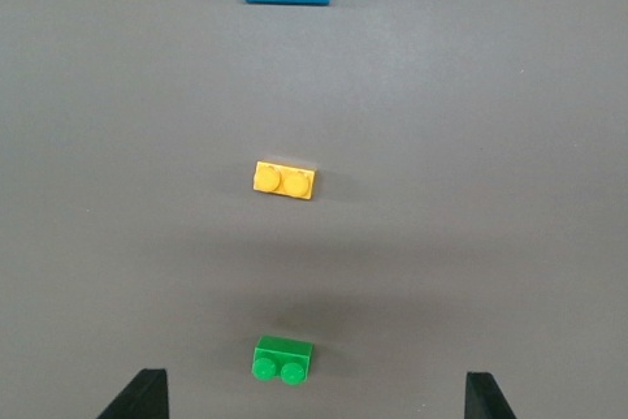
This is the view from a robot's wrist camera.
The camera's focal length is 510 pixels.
For the yellow block located at (x=273, y=178) to line up with the gripper, a person would need to move it in this view to the right.
As seen in the photo, from the green brick located at (x=285, y=358) the gripper is off to the right.
Toward the green brick located at (x=285, y=358), the yellow block located at (x=273, y=178) must move in the image in this vertical direction: down.
